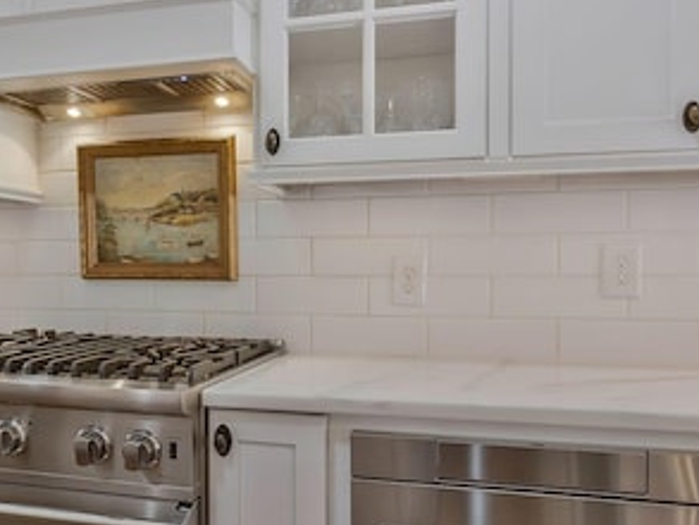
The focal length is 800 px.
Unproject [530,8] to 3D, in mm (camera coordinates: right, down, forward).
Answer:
(369, -534, 1782)

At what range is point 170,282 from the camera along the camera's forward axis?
7.42 ft

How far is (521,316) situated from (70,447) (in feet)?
3.78

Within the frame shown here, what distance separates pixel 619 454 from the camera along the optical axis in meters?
1.45

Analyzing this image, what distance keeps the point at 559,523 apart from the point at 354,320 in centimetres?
85

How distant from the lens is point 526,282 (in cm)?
210

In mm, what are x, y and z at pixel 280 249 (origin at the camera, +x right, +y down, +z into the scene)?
(-198, -36, 2202)

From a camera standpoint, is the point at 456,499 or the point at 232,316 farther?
the point at 232,316

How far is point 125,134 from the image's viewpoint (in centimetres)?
228

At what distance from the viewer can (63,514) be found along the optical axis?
1534 mm

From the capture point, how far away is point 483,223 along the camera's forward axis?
2.11 m

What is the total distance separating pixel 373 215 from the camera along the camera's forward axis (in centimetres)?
216

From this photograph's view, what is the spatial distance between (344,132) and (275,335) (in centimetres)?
63

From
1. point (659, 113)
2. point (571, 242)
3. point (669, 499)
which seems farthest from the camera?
point (571, 242)

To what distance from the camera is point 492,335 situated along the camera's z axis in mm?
2106

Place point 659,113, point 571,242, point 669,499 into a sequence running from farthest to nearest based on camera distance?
point 571,242 > point 659,113 > point 669,499

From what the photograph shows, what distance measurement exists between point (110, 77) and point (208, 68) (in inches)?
10.0

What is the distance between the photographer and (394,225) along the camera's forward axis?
2152 millimetres

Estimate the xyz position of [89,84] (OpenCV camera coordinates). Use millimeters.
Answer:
(-653, -446, 1935)

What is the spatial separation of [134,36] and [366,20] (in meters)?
0.53

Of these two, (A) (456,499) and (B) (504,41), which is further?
(B) (504,41)

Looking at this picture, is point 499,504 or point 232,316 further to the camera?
point 232,316

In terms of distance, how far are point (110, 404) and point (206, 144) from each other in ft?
3.03
